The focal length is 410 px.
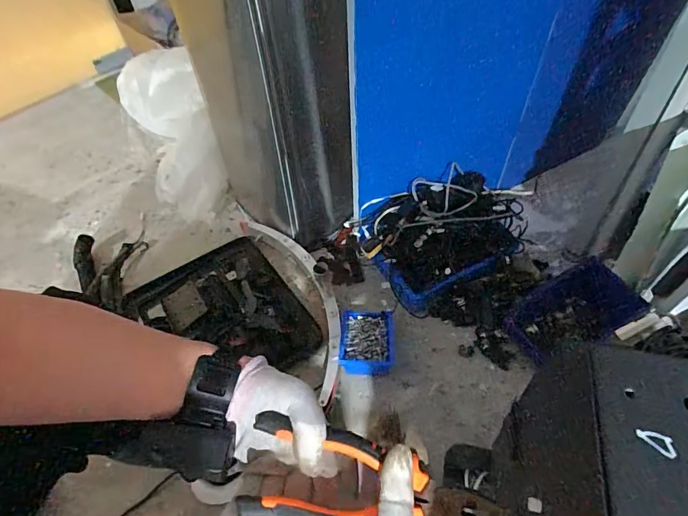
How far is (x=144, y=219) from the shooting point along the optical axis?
1.124 m

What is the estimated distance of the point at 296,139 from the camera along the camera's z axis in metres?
1.048

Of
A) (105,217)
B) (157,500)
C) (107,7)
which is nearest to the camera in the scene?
(157,500)

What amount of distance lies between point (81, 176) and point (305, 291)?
80.1 cm

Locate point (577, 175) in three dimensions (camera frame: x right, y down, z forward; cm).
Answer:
(59.3, -20.9, 105.2)

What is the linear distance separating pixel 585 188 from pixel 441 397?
2.103ft

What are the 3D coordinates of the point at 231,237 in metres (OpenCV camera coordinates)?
(-0.289, -0.052, 1.064)

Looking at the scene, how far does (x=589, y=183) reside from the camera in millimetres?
1013

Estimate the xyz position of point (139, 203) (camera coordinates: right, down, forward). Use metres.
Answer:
(-0.568, -0.153, 1.150)

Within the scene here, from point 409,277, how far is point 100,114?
1196 mm

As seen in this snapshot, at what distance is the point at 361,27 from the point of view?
2.082 ft

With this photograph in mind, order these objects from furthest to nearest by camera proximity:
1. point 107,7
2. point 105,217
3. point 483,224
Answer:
point 107,7, point 105,217, point 483,224

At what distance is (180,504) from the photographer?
71.4cm

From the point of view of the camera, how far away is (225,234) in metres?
1.083

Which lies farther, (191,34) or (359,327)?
(191,34)

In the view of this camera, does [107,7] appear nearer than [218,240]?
No

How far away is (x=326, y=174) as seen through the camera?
1060 mm

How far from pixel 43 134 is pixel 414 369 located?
1.446m

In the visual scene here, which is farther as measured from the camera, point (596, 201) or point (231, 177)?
point (231, 177)

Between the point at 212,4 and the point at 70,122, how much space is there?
0.919m

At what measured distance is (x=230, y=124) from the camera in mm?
1136

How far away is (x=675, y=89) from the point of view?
636 millimetres

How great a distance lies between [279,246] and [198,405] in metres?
0.702
